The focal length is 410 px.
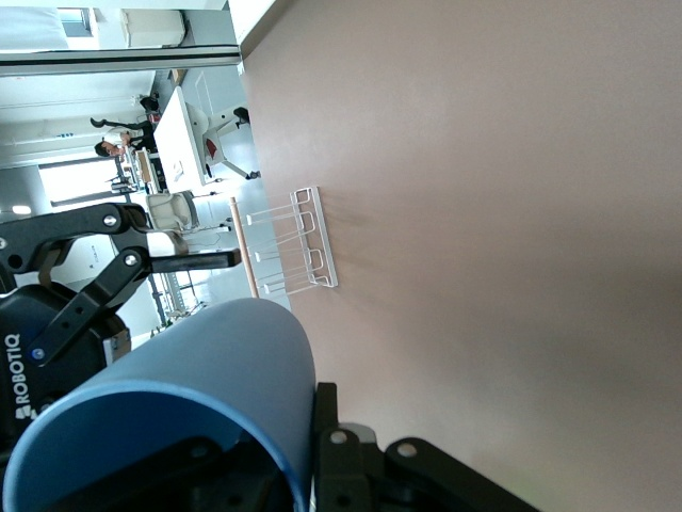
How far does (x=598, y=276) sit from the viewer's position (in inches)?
15.61

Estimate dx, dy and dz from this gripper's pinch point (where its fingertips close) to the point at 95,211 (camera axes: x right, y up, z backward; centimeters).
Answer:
(-12.8, 8.5, -6.5)

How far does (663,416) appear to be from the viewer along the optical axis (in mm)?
375

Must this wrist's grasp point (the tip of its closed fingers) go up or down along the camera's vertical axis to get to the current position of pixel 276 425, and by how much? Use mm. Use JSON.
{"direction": "up", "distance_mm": 18}

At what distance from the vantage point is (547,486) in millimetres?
521

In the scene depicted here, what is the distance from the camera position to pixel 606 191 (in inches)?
14.58

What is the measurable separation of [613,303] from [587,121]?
0.566ft

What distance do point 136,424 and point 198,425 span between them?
26 millimetres

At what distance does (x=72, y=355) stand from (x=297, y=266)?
2.881 ft

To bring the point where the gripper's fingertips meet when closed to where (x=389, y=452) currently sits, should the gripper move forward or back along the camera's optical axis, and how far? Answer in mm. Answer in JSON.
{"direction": "back", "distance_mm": 53}

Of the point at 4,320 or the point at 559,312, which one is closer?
the point at 4,320

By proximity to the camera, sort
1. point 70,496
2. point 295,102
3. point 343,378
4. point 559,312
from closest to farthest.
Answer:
point 70,496
point 559,312
point 295,102
point 343,378

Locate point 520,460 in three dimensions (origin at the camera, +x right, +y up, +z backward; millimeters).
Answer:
(239, -274, -552)

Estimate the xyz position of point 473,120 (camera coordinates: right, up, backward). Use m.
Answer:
(0.153, 0.162, -0.482)

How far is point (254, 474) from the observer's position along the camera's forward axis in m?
0.098

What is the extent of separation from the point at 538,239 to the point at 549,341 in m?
0.119

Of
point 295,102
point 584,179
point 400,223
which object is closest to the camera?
point 584,179

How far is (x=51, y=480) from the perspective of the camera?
113 millimetres

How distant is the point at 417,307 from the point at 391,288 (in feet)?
0.236

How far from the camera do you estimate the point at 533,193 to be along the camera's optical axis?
0.438 meters

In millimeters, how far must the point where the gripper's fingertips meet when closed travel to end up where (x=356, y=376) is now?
835

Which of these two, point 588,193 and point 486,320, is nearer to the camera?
point 588,193

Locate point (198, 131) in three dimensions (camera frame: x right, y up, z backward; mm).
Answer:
(-773, 671, -2190)

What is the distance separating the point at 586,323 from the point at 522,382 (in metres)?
0.133

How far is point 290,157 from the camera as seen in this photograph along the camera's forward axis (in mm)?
991

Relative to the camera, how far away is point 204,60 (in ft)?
3.480

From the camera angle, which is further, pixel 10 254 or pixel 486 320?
pixel 486 320
